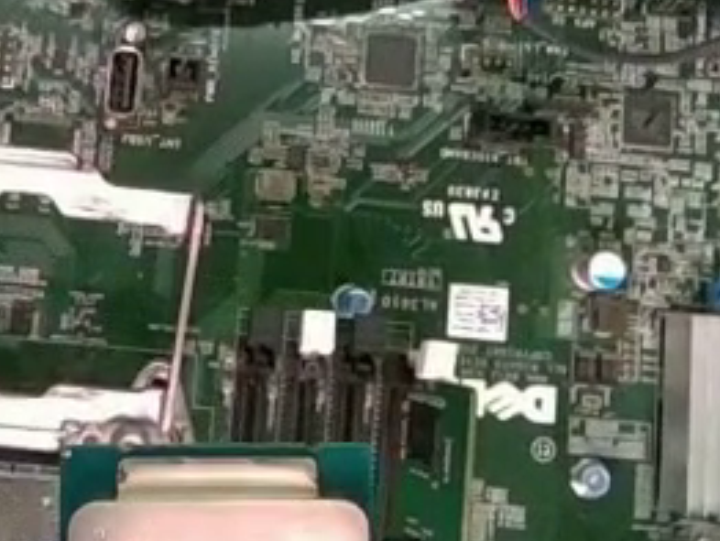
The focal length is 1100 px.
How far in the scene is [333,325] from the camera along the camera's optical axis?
221 millimetres

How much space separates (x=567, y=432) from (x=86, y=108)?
0.405ft

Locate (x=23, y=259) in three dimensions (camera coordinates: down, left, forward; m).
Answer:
(-0.002, 0.070, 0.222)

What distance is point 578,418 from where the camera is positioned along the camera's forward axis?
0.249 m

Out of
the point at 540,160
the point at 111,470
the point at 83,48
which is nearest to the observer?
the point at 111,470

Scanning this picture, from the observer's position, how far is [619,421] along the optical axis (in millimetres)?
251

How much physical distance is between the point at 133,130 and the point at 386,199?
0.185 ft

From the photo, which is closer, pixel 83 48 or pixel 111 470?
pixel 111 470

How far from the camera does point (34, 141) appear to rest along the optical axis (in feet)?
0.733

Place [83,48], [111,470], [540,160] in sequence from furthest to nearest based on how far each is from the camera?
[540,160] → [83,48] → [111,470]

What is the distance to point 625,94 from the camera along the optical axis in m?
0.254

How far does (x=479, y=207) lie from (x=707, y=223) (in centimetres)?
5.1

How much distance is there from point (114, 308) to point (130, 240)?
1.5 cm

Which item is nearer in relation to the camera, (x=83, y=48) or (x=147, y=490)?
(x=147, y=490)

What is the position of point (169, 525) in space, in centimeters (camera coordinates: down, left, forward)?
(3.5, 2.7, 15.3)

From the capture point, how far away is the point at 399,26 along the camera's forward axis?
24.2 cm

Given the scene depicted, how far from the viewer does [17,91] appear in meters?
0.223

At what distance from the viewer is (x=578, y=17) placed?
25.2 cm

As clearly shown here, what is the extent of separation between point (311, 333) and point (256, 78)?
58mm

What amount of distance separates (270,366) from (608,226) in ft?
0.267

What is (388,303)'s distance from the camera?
0.240m

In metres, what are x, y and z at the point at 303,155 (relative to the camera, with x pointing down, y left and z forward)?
(-0.025, 0.012, 0.236)

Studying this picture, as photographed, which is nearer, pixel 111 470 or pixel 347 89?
pixel 111 470
